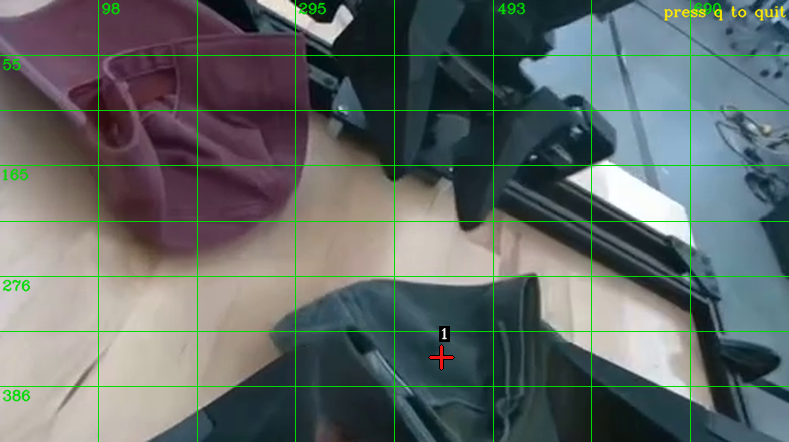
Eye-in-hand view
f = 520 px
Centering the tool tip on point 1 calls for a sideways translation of 3.2 cm to the right.
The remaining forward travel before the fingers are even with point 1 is 20.3 cm.
